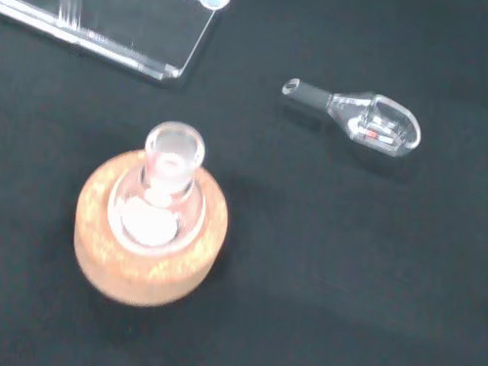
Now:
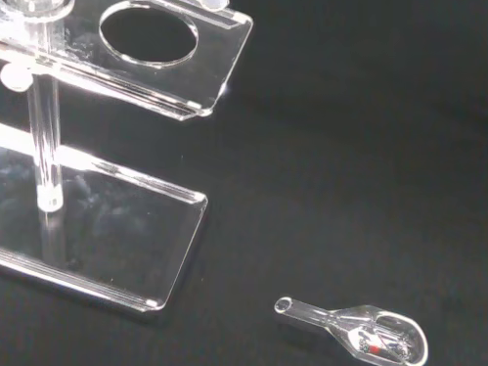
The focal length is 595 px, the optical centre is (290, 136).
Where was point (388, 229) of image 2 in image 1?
[387, 50]
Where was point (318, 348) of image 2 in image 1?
[320, 128]
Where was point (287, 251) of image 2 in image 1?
[293, 52]
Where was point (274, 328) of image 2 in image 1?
[280, 109]
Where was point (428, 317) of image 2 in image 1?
[420, 121]
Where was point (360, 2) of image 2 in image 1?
out of view
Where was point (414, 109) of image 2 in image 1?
out of view
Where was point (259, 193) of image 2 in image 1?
[268, 3]
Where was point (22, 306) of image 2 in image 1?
[45, 53]
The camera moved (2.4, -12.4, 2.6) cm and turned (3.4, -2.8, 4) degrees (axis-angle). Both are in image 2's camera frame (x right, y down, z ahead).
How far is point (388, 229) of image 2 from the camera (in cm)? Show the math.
In image 1: (387, 50)
Lens distortion: small
Without the rotation = (387, 50) rotated by (-3.4, 2.8, -4) degrees = (411, 78)
Parallax in y = 78 - 229 = -151 px
Pixels from centre = 78 - 136 = -58 px
Depth = (focal length * move down - pixels from centre * move ahead) / parallax = (595 * (-12.4) - (-58) * 2.6) / (-151) = (-7378 - (-150.8)) / (-151) = -7227.2 / (-151) = 47.9 cm
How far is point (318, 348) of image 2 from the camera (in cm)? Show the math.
In image 1: (320, 128)
Lens distortion: small
Without the rotation = (320, 128) rotated by (-3.4, 2.8, -4) degrees = (350, 160)
Parallax in y = 160 - 348 = -188 px
Pixels from centre = 160 - 136 = 24 px
Depth = (focal length * move down - pixels from centre * move ahead) / parallax = (595 * (-12.4) - 24 * 2.6) / (-188) = (-7378 - 62.4) / (-188) = -7440.4 / (-188) = 39.6 cm
